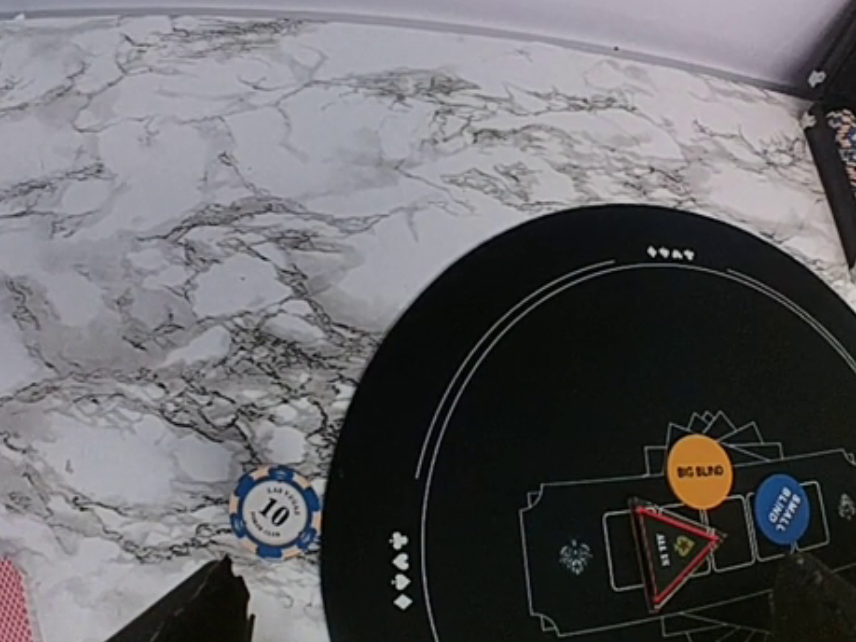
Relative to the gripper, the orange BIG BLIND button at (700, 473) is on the right.
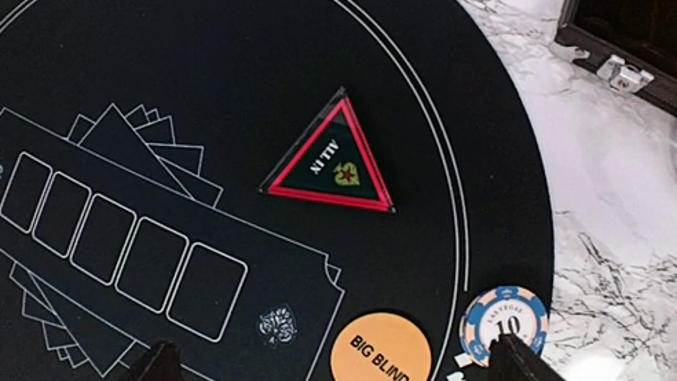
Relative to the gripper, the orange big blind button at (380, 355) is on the right.
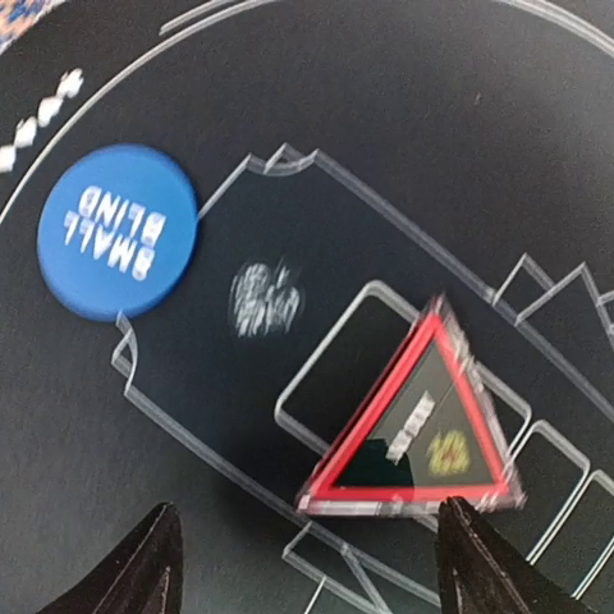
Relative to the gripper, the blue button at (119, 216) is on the left.
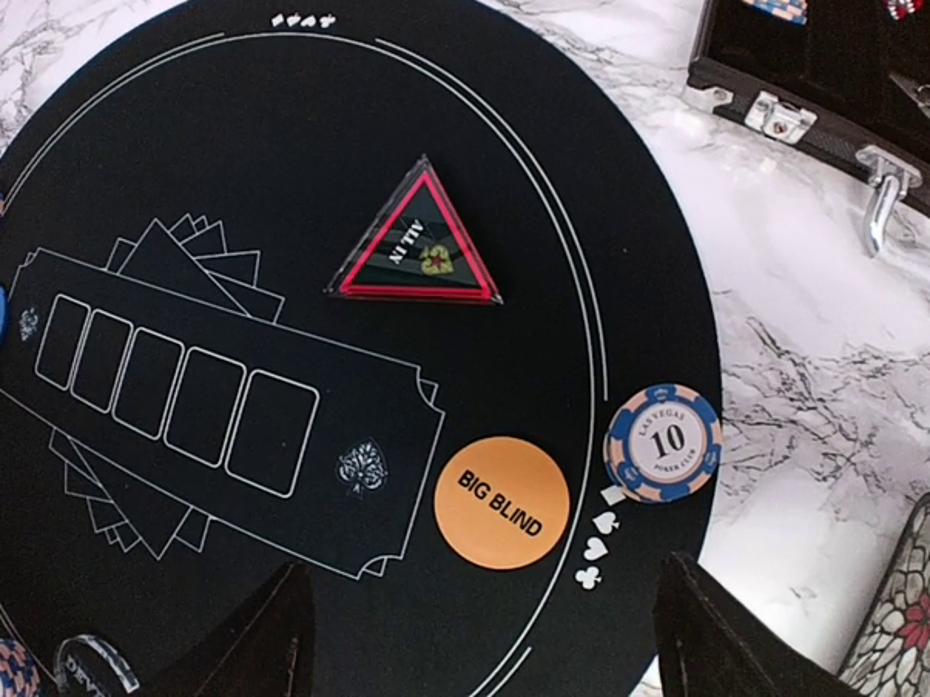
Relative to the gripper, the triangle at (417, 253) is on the left.
